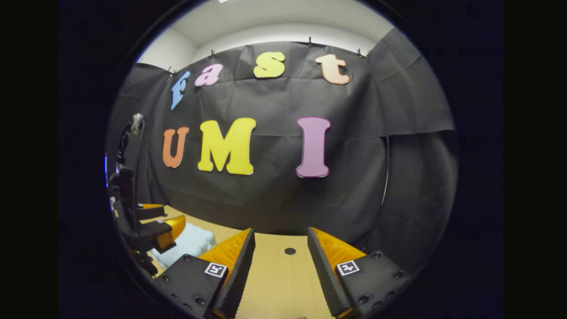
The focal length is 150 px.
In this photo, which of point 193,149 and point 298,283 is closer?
point 298,283

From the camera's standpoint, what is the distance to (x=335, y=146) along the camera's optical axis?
705 mm

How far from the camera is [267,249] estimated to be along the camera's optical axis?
600mm

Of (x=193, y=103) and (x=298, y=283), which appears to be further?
(x=193, y=103)

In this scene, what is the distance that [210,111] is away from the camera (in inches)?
29.91

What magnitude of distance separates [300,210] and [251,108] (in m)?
0.644

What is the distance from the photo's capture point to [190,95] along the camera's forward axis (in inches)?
30.46

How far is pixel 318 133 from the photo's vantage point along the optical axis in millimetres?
702

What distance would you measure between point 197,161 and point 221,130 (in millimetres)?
244

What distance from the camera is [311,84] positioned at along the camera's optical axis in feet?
2.358

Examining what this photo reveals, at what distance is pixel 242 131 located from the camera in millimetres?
742

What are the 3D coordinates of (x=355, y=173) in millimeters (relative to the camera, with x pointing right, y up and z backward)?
(363, -73, -707)

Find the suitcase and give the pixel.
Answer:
[193,243]

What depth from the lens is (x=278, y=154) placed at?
0.722 m

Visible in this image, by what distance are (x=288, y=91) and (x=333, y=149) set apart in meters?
0.411

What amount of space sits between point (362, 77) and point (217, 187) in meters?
1.127

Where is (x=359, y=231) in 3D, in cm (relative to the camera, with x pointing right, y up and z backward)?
(45.0, -46.1, -71.0)
